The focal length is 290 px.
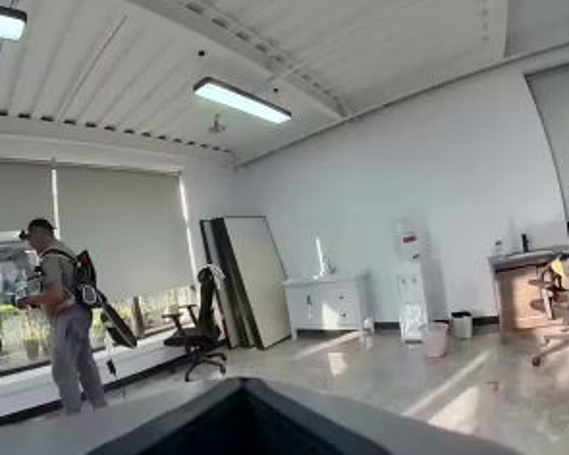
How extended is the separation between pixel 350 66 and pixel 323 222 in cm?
209.1

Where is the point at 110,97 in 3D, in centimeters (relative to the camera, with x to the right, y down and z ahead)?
(-170.2, -131.8, 244.3)

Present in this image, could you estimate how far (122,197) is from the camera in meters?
3.344

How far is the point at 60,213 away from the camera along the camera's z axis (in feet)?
8.809

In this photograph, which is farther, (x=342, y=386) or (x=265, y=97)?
(x=265, y=97)

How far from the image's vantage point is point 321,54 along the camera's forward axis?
2.540m

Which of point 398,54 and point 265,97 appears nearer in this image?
point 398,54

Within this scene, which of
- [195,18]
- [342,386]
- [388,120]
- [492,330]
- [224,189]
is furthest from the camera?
[224,189]

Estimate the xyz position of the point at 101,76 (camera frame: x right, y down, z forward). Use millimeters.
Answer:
(-1582, -1354, 2084)

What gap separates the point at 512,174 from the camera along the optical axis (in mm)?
2777

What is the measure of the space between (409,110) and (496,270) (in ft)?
6.996

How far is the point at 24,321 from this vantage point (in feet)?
7.268

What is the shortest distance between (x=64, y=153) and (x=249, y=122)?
7.743ft

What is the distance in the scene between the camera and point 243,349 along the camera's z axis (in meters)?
3.659

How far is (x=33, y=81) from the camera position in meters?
1.802

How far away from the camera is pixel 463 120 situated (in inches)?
120.16

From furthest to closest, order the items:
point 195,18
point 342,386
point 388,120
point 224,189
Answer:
1. point 224,189
2. point 388,120
3. point 342,386
4. point 195,18

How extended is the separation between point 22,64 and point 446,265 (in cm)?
460.3

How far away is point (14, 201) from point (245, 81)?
277.2cm

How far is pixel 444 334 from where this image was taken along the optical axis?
2494 mm

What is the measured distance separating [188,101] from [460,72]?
10.086 ft

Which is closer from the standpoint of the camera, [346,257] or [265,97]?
[265,97]

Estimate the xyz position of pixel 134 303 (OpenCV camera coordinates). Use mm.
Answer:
(-1878, 965, 3274)
